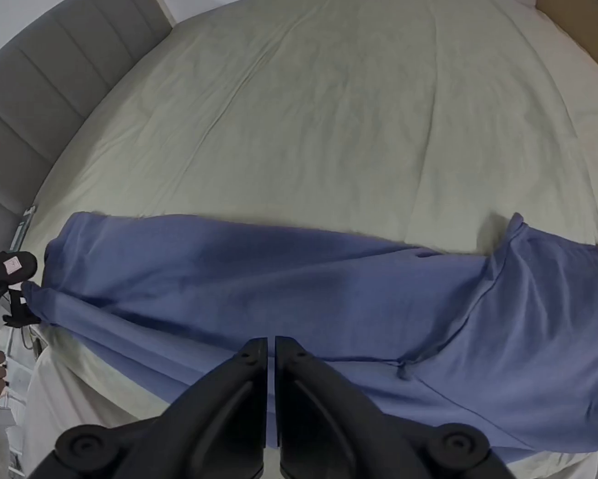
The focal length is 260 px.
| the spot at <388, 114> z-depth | 25.2cm |
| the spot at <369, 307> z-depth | 17.4cm |
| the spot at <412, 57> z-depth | 29.4cm |
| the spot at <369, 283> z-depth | 18.0cm |
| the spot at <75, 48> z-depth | 40.5cm |
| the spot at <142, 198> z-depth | 28.1cm |
